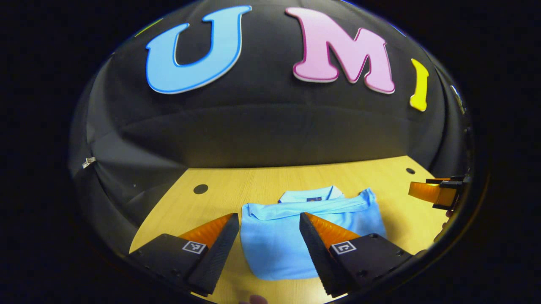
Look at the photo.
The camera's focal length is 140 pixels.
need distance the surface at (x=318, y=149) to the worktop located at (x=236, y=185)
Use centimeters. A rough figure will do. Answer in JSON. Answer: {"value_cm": 30}
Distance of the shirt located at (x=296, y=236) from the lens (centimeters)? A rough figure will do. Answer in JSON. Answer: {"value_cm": 24}
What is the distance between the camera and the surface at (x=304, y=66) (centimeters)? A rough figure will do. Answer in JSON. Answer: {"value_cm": 24}
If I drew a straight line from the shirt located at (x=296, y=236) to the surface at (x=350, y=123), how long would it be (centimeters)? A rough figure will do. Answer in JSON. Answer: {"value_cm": 37}
